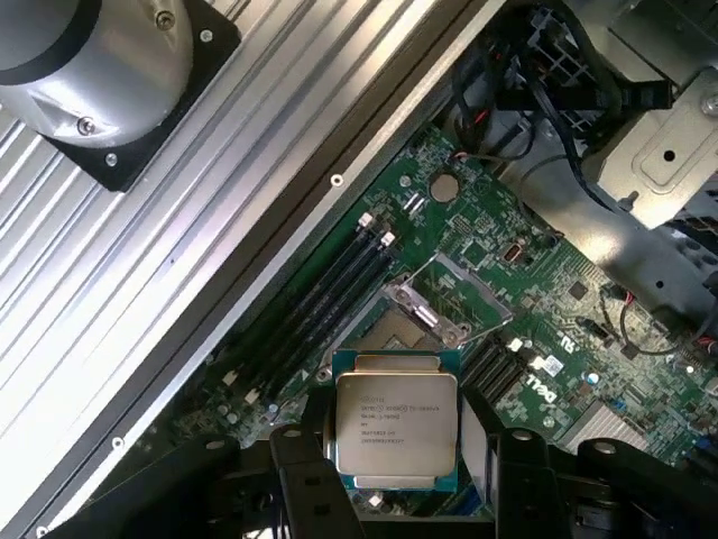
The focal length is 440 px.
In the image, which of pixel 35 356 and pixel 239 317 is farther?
pixel 35 356

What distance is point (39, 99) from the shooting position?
0.878ft

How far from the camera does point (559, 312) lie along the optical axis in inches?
12.45

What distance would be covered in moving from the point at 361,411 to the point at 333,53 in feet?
0.962

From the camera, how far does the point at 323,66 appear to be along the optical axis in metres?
0.339

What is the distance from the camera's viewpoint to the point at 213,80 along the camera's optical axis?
1.116ft

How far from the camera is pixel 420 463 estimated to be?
13.5cm

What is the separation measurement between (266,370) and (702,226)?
318 mm

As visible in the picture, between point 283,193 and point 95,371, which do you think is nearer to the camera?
point 283,193

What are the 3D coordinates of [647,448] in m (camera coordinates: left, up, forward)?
(-0.211, -0.127, 0.319)

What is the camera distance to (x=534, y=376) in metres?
0.320

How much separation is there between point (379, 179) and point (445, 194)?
0.158ft

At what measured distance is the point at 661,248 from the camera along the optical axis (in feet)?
1.066

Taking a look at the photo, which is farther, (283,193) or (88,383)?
(88,383)

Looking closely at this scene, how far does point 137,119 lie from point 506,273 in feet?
0.950

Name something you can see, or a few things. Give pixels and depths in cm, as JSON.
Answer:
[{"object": "chip", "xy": [395, 426], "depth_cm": 13.6}]

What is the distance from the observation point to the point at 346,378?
0.138 meters

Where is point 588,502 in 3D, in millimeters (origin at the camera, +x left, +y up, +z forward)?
(-49, -48, 92)
